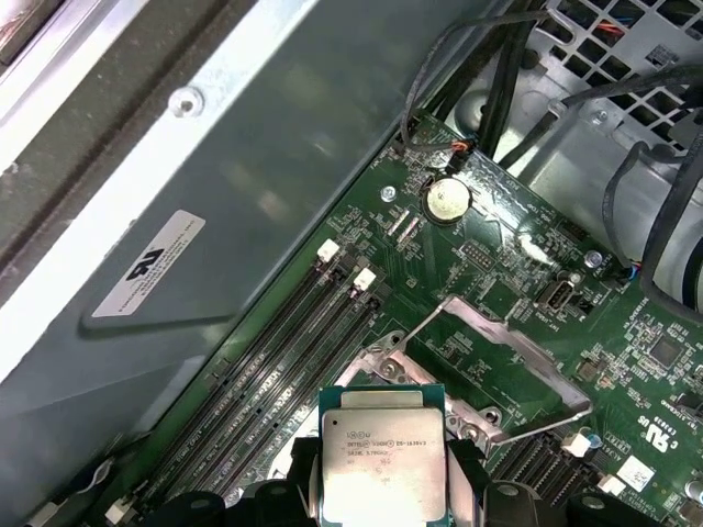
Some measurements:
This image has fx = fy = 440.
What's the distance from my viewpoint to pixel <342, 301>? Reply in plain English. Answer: It's 8.0 inches away.
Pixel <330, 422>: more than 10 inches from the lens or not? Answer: nope
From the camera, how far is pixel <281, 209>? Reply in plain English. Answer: The camera is 6.0 inches from pixel <281, 209>.
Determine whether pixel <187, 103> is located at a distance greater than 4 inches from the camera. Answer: nope
